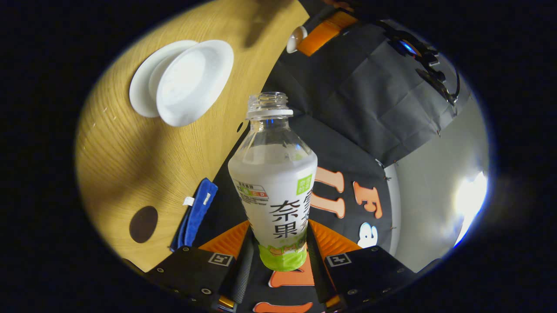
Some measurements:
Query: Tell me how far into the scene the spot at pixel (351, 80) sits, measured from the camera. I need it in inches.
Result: 28.0 inches
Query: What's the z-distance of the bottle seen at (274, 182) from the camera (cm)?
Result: 6.8 centimeters
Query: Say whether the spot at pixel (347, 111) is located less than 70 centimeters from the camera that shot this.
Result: no
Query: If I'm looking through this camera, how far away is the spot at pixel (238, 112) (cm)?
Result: 44.6 centimeters
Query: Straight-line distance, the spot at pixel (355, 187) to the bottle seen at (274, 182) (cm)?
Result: 83.0 centimeters
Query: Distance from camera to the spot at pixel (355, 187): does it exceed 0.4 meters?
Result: yes
